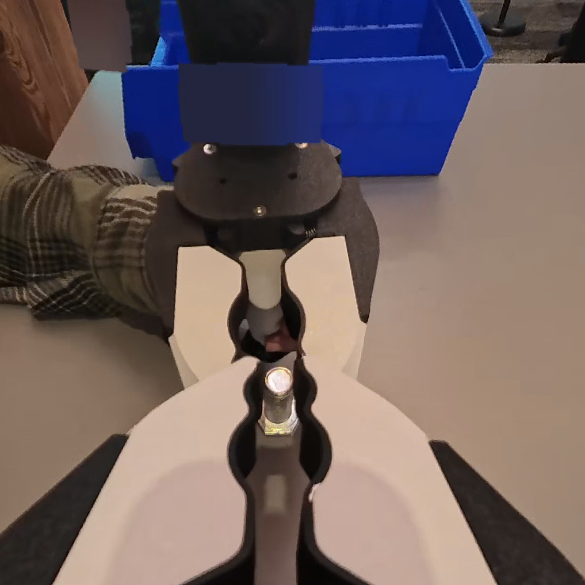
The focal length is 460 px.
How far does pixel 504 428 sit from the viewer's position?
0.935 feet

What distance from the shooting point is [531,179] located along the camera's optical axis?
47.4 cm

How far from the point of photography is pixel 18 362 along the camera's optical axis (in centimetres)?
32.4

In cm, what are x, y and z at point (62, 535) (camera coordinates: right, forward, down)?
(-3.6, 6.5, 3.8)

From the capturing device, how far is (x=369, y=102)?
1.373ft

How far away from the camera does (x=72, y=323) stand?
1.147ft

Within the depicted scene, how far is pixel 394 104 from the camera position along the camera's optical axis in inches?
16.61

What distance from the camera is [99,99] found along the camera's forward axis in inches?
23.34

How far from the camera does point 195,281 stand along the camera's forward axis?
0.621 feet

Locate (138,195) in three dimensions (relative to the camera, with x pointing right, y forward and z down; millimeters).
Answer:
(-95, 299, -54)

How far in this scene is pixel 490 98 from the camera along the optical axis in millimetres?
580

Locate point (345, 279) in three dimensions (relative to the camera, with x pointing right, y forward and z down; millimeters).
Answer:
(20, 190, -3)
